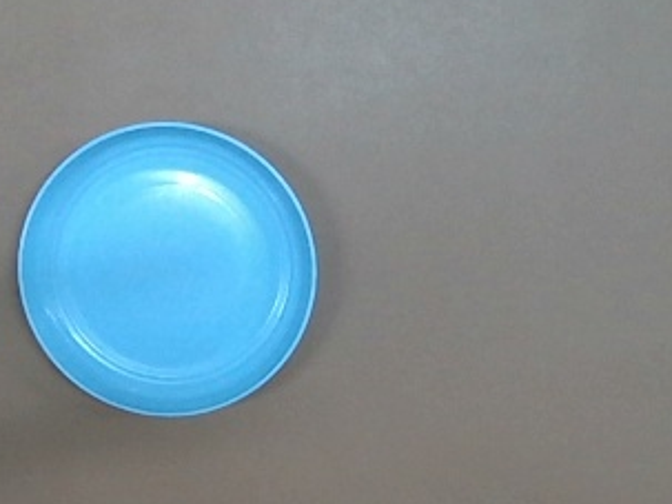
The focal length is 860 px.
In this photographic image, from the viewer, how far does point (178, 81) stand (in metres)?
0.571

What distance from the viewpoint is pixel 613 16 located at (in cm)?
59.7

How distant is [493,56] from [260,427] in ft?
0.981

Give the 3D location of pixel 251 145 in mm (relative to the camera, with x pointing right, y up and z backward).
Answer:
(-58, 70, -582)

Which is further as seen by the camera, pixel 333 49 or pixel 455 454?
pixel 455 454

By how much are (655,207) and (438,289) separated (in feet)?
0.522

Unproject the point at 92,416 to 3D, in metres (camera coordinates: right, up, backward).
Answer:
(-0.175, -0.118, -0.595)

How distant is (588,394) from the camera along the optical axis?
2.076 ft

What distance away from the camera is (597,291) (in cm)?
62.3

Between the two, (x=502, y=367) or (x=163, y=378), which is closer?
(x=163, y=378)

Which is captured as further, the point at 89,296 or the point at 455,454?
the point at 455,454

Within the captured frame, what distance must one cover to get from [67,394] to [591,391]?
14.82 inches

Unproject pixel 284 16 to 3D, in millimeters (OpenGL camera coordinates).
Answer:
(-35, 152, -573)

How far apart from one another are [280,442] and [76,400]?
150 millimetres

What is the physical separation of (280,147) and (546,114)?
0.590 ft

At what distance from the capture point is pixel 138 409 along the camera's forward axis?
573 mm

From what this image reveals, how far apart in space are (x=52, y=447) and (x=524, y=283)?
356 millimetres

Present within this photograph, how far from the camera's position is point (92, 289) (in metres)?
0.576

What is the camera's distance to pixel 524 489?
25.14 inches

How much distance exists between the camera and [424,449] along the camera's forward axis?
0.626 metres

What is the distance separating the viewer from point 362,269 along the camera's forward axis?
23.71 inches
